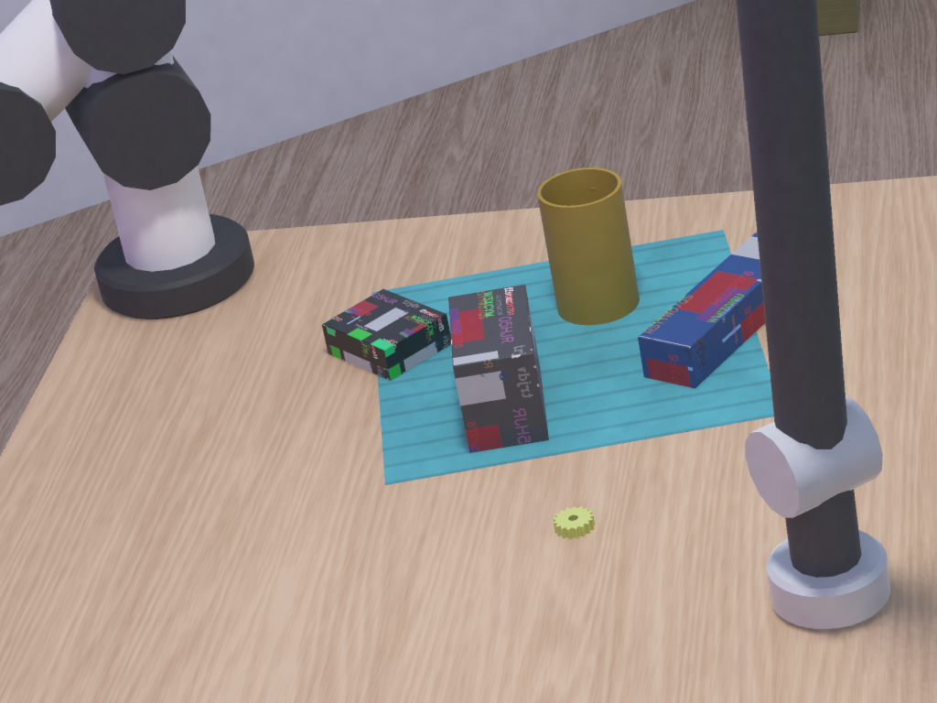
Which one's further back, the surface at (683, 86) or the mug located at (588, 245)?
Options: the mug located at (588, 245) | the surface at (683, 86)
the surface at (683, 86)
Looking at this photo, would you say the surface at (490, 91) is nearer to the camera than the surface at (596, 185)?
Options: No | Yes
No
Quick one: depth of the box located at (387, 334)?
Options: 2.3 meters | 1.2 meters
2.3 meters
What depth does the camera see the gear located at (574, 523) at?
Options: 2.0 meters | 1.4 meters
2.0 meters
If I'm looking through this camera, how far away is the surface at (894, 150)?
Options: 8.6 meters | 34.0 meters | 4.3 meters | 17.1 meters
4.3 meters
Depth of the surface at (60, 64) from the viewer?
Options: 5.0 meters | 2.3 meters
2.3 meters
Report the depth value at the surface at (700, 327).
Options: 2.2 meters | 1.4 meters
2.2 meters
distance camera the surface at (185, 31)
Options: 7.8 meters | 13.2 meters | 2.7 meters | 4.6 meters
4.6 meters
